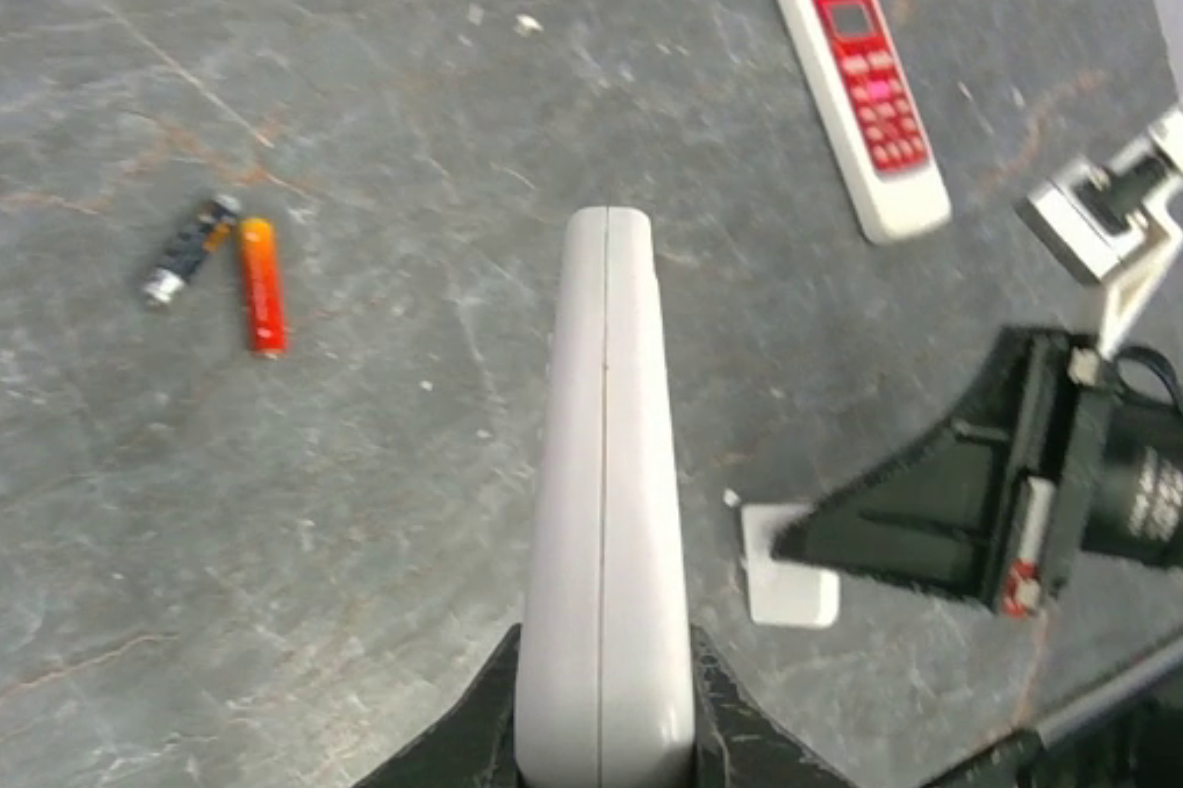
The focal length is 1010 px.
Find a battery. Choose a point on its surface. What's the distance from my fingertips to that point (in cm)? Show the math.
Where the fingertips would meet: pixel (609, 653), depth ≈ 14.9 cm
Battery: pixel (208, 228), depth ≈ 30.6 cm
Ahead = object depth - fingertip depth = 30.6 - 14.9 = 15.7 cm
Right of the fingertips ≈ -12.6 cm
Down from the fingertips ≈ -10.9 cm
Distance = √(ahead² + right² + down²) = √(15.7² + (-12.6)² + (-10.9)²) = 22.9 cm
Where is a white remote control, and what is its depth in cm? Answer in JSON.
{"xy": [830, 10], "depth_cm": 46.1}
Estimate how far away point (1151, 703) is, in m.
0.538
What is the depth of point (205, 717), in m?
0.297
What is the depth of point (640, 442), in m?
0.120
